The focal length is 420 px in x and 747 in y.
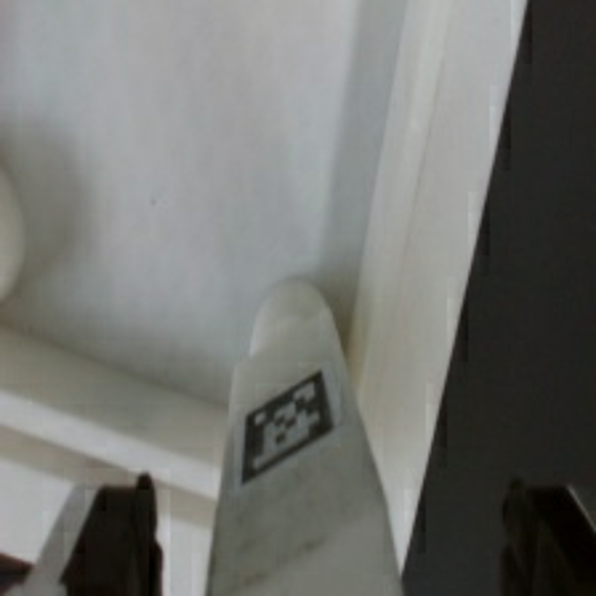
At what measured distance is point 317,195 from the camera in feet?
0.497

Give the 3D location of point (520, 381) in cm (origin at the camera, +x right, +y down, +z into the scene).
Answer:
(8.7, 2.0, 16.9)

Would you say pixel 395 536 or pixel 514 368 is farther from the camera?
pixel 514 368

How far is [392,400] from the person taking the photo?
13.8 cm

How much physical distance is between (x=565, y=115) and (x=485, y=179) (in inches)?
1.94

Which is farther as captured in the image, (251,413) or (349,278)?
(349,278)

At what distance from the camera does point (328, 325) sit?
125 mm

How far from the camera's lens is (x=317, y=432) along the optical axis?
3.54 inches

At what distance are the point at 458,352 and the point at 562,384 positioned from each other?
4.4 centimetres

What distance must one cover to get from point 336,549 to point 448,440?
11.6 centimetres

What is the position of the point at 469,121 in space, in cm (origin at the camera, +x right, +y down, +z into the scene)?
(4.9, -2.9, 12.4)

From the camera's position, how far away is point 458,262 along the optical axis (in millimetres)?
131

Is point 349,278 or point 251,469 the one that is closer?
point 251,469

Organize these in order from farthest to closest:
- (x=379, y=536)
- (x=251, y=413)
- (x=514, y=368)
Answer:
(x=514, y=368) > (x=251, y=413) > (x=379, y=536)

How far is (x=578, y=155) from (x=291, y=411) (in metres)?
0.125

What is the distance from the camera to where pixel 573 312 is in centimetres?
16.5

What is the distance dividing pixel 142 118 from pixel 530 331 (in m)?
0.151

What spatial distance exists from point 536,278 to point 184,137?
0.439 feet

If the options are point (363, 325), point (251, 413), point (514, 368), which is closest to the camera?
point (251, 413)

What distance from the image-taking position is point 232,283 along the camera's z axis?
154 millimetres

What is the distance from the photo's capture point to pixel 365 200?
0.153 m

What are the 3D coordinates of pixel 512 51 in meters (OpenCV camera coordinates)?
(0.060, -0.039, 0.121)

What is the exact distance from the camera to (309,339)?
12.1 centimetres
